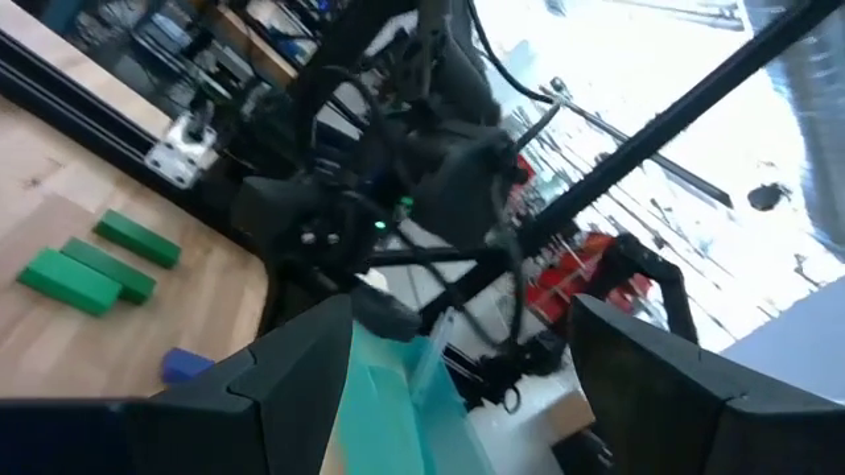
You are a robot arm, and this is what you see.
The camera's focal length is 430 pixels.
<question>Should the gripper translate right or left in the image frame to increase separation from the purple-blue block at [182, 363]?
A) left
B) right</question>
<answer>B</answer>
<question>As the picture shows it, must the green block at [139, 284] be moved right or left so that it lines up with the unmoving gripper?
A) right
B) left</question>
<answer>A</answer>
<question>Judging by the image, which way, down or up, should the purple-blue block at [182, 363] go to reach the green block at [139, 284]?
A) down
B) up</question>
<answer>B</answer>
